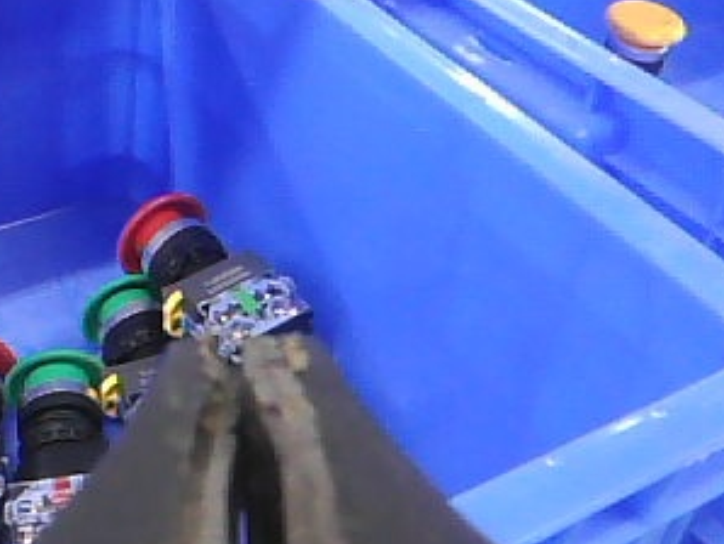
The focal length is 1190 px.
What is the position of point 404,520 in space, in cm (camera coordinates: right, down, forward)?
(0.3, 1.8, 8.8)

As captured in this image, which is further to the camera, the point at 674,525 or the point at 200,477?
the point at 674,525

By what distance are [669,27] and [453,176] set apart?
0.284 meters

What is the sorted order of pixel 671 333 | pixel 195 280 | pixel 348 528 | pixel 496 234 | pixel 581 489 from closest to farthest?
1. pixel 348 528
2. pixel 581 489
3. pixel 671 333
4. pixel 496 234
5. pixel 195 280

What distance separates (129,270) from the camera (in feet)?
1.483

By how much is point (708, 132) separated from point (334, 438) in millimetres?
269

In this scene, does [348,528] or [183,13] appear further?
[183,13]

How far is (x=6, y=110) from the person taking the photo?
0.479 meters

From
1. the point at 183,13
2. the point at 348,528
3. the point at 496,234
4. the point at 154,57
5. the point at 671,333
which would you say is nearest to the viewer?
the point at 348,528

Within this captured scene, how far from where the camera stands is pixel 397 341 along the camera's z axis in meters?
0.405

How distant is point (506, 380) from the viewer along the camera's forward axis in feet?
1.183

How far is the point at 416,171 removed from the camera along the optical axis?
367 mm

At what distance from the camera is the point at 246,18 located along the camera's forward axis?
424mm

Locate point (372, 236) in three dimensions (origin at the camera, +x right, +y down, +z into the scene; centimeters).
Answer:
(0.4, -1.2, 39.8)

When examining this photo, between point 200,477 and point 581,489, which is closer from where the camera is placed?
point 200,477

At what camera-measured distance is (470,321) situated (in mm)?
367

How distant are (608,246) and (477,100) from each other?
6.5cm

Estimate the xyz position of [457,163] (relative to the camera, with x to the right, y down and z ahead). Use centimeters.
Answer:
(2.8, -3.2, 35.0)

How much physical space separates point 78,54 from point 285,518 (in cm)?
42.2

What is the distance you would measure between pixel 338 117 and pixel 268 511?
30.0 centimetres

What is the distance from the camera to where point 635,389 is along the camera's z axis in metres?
0.317

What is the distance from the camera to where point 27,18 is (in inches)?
18.06

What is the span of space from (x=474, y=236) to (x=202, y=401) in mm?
248
